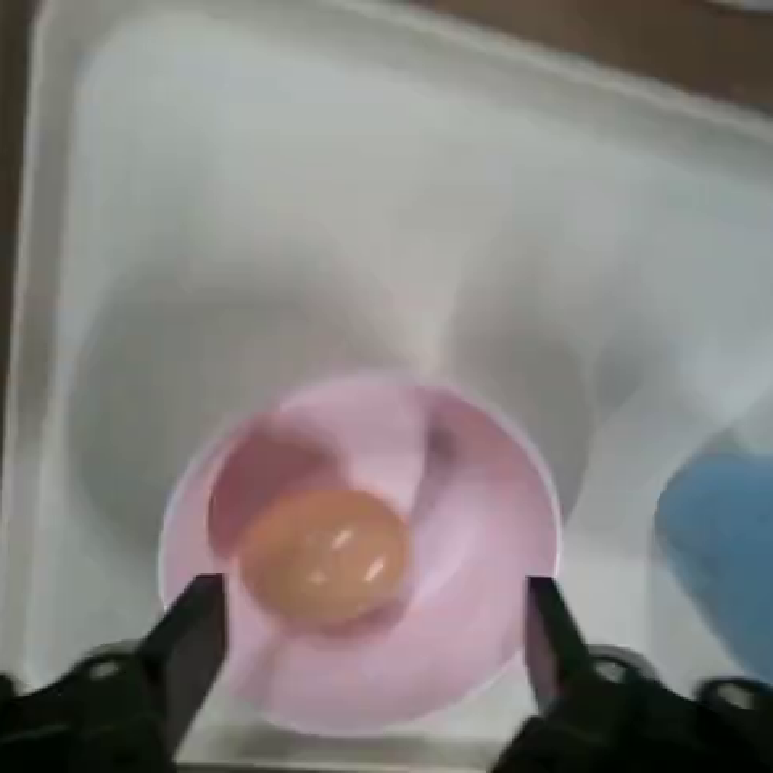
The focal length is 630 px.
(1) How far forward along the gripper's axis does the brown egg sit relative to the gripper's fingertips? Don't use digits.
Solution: Five centimetres
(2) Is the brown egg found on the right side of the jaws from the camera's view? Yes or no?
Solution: No
